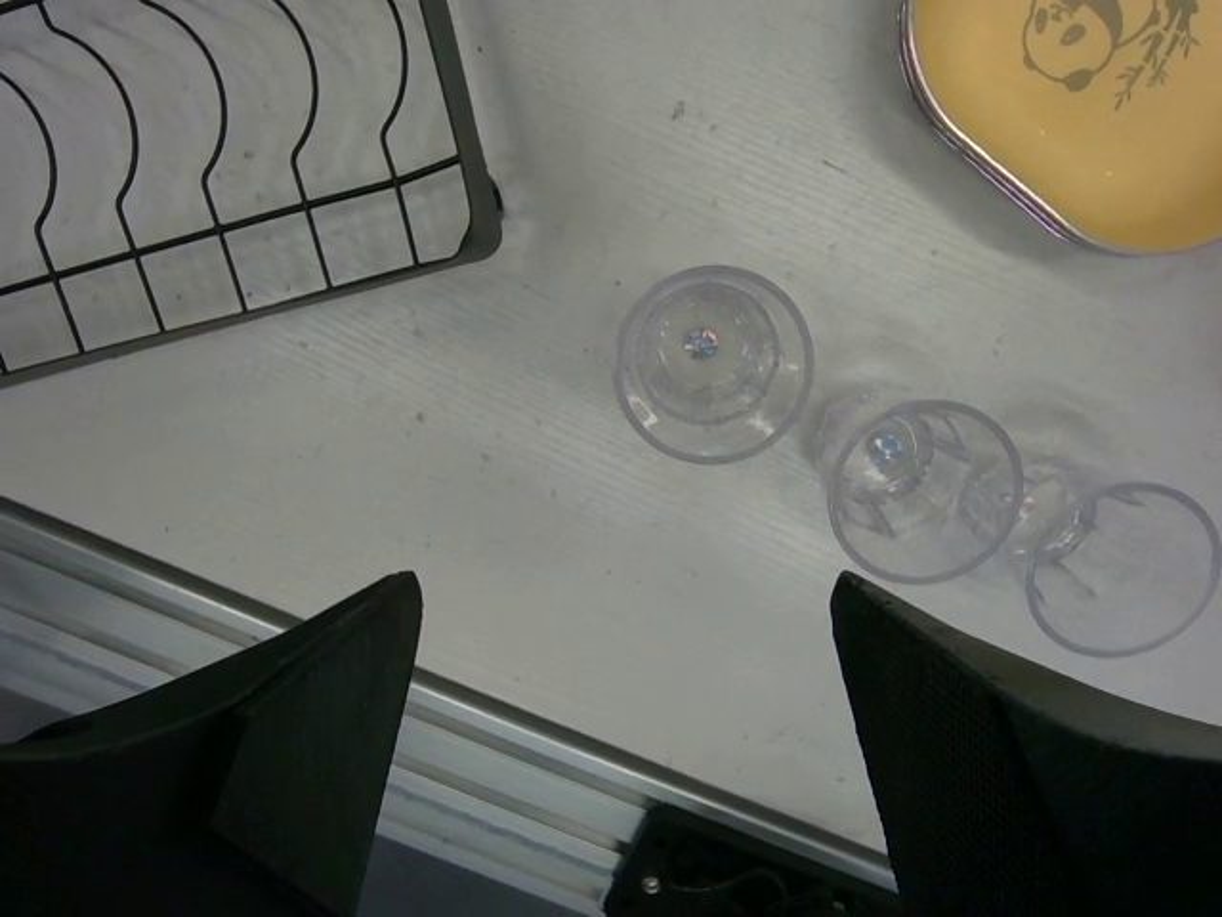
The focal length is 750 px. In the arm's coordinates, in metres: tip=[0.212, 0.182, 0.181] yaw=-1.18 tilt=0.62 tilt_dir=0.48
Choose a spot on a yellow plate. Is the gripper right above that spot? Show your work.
Yellow plate: pixel (1089, 100)
Where the gripper would land: (647, 408)
Gap right in the image ≈ 0.154 m
Gap up in the image ≈ 0.115 m
Image right, in the arm's axes = (cos(yaw), sin(yaw)) = (cos(-1.18), sin(-1.18)) = (0.381, -0.925)
Image up, in the arm's axes = (-sin(yaw), cos(yaw)) = (0.925, 0.381)
Move = gap right · image right + gap up · image up = 0.154 · (0.381, -0.925) + 0.115 · (0.925, 0.381) = (0.165, -0.099) m
Goal = tip + move = (0.212, 0.182) + (0.165, -0.099) = (0.377, 0.083) m
Distance to move = √(0.165² + (-0.099)²) = 0.192 m
Lined up (within 0.02 m)? 0.192 ≥ 0.02, so no
